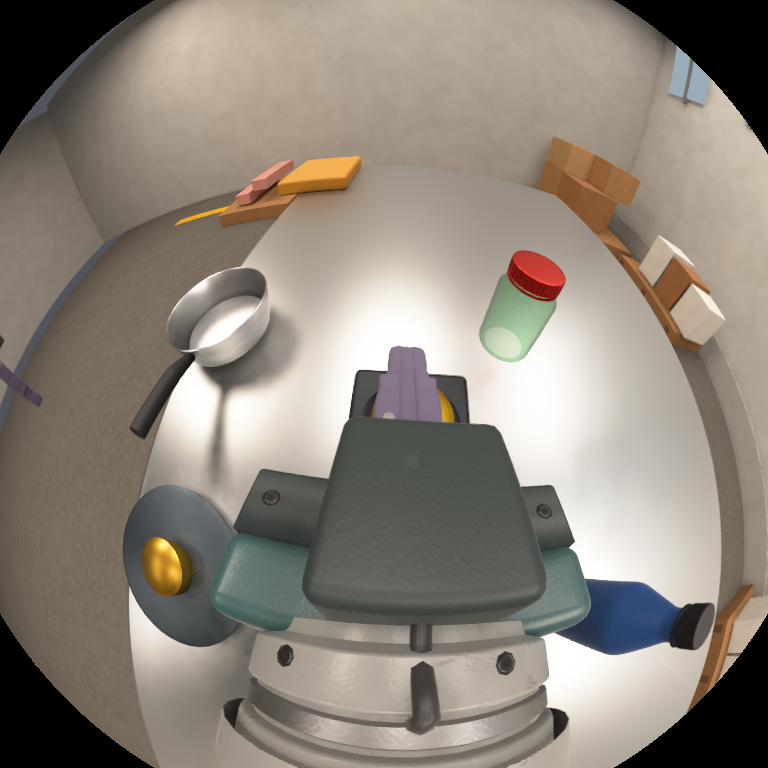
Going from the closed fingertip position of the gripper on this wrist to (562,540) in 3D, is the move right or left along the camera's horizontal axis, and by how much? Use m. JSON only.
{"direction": "right", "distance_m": 0.028}

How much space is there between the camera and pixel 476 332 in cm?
35.7

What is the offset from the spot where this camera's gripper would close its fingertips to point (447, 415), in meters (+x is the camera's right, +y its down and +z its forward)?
(0.043, 0.044, 0.069)

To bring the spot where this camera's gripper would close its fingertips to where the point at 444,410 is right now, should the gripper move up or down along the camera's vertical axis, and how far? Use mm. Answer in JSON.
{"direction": "down", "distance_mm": 40}

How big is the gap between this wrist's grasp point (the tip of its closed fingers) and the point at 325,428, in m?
0.156

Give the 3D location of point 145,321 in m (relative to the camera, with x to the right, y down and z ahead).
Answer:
(-2.021, -0.530, 1.612)

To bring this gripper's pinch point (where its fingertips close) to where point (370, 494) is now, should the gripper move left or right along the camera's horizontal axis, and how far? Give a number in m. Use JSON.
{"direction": "left", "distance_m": 0.016}

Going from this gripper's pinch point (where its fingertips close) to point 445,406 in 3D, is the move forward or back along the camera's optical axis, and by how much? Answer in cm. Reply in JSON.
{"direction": "forward", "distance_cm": 7.4}

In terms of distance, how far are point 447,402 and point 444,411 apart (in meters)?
0.012

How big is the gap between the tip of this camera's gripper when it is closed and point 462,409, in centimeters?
13.7

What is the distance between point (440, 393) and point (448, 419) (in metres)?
0.028

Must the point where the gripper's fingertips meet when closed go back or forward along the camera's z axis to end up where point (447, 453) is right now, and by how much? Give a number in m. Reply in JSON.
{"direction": "back", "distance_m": 0.124}

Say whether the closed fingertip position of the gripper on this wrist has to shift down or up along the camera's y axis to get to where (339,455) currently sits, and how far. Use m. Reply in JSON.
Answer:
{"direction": "down", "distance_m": 0.028}

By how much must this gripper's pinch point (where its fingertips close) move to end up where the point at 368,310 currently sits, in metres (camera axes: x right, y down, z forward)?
(-0.036, -0.089, 0.209)

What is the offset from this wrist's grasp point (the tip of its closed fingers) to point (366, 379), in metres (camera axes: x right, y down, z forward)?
(-0.033, 0.011, 0.129)

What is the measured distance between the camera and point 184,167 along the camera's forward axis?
2.557 m

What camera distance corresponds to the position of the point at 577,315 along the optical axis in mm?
387

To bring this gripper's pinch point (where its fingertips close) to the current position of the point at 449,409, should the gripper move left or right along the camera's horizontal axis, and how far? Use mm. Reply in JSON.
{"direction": "right", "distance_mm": 46}

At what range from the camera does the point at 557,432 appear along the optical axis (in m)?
0.280
